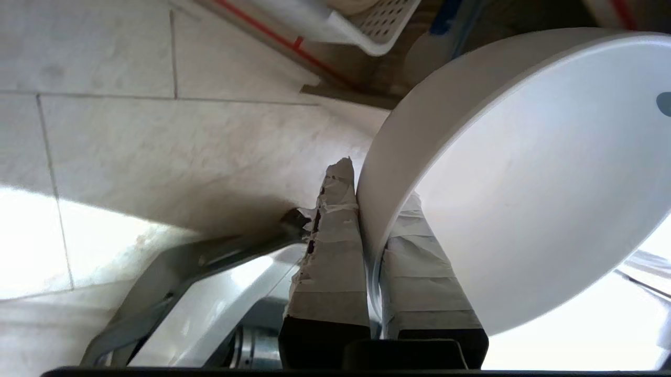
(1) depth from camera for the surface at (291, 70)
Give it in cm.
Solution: It's 55.6 centimetres away.
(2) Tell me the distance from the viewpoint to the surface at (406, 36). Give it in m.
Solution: 0.497 metres.
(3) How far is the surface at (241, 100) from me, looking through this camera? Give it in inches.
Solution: 24.2 inches or so.
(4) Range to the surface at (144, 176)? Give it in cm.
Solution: The depth is 58.4 centimetres.
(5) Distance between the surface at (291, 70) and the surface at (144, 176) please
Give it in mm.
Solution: 311 millimetres or so.
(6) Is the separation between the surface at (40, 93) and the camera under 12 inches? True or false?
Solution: False
